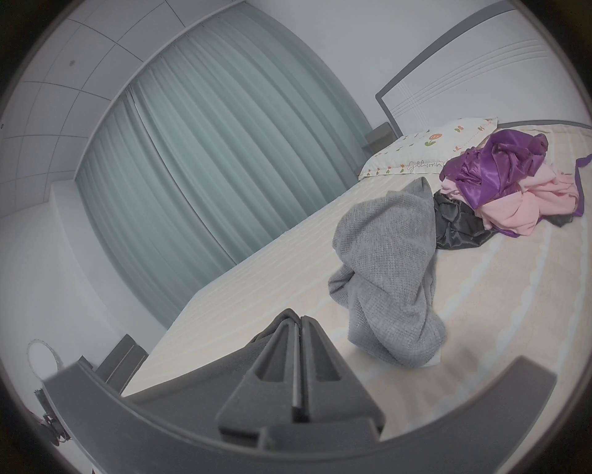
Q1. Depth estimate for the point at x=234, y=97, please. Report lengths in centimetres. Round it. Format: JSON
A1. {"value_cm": 103}

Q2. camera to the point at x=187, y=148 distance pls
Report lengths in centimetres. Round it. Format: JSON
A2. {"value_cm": 112}

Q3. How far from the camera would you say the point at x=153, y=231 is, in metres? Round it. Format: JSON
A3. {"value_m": 1.31}

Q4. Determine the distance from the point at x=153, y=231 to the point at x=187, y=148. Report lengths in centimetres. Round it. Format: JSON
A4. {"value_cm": 91}

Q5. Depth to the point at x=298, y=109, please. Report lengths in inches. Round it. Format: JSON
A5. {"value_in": 44}

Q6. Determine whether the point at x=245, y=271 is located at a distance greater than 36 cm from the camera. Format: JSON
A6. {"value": true}

